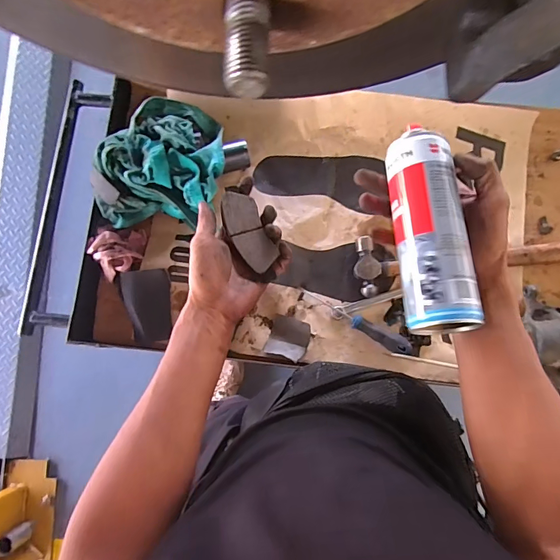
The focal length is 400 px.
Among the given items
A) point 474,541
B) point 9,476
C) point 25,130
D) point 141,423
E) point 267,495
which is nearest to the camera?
point 474,541

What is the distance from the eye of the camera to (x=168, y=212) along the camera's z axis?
2.098 feet

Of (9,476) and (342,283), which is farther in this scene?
(9,476)

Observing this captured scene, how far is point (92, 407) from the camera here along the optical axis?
4.653ft

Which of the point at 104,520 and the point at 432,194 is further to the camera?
the point at 432,194

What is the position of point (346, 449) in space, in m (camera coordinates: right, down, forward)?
(0.059, 0.151, 0.352)

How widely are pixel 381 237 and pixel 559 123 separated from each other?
18.23 inches

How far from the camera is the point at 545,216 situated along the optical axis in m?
0.646

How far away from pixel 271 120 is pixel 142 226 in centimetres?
27.7

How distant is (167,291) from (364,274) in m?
0.312

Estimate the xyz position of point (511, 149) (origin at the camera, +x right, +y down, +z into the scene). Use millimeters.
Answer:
(380, -213, 662)

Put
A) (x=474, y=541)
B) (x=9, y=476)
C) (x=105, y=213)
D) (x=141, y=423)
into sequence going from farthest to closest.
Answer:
(x=9, y=476), (x=105, y=213), (x=141, y=423), (x=474, y=541)

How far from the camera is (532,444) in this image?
34.2 centimetres

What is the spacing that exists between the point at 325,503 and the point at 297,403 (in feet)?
0.622

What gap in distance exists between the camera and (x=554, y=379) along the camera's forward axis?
563 millimetres

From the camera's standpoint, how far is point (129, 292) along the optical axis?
0.619 m

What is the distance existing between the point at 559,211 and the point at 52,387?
1.537m

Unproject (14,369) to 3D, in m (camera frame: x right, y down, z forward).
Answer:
(-0.944, 0.317, 1.398)

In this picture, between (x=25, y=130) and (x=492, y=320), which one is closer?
(x=492, y=320)

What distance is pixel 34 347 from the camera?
1.383 m

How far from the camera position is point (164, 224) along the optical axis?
652 mm

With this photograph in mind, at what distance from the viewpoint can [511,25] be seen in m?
0.102

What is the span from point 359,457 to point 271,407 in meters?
0.161
